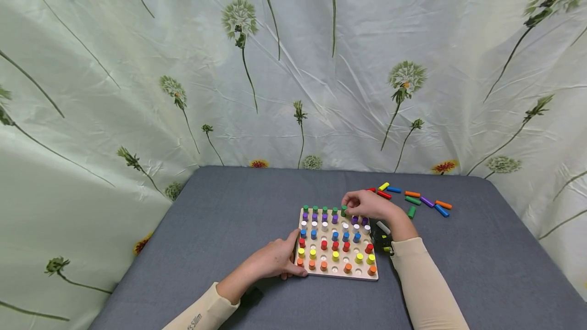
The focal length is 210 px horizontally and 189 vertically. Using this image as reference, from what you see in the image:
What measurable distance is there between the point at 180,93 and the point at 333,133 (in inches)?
17.88

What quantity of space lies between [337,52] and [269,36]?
0.158 meters

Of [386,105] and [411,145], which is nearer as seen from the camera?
[386,105]

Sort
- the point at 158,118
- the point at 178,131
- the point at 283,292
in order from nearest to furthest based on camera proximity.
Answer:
the point at 283,292 → the point at 158,118 → the point at 178,131

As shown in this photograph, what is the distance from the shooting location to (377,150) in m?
0.678

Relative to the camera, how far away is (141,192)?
0.549 m

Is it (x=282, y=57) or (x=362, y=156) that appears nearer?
(x=282, y=57)

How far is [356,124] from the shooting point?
626 mm

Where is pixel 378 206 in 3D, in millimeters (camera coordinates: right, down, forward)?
(188, 105, 493)

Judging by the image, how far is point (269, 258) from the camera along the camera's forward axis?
0.436m

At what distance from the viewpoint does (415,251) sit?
416 millimetres

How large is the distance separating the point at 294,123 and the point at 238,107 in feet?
0.549

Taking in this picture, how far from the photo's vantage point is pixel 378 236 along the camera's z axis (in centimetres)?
52.8

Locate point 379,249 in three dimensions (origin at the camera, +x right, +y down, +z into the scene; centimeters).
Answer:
(20.0, 22.7, 51.9)

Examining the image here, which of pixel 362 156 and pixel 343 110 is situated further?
pixel 362 156

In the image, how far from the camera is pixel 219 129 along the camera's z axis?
0.682m

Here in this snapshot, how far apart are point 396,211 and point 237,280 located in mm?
360

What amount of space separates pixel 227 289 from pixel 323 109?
0.514 metres

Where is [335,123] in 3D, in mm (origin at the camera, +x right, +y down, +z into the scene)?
(114, -136, 632)

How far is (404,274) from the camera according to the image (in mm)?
423

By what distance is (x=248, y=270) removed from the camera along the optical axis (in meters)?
0.410

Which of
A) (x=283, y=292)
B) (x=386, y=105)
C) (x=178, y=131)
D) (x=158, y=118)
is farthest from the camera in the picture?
(x=178, y=131)

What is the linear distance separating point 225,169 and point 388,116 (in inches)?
22.68
